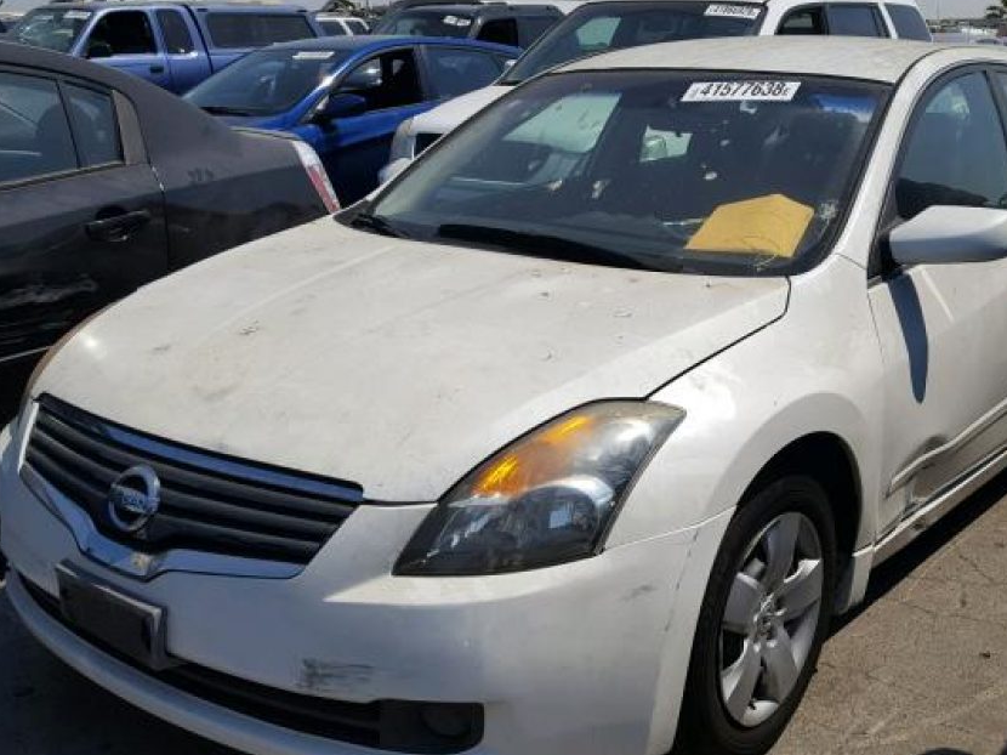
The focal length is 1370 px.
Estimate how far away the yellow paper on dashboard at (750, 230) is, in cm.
350.4
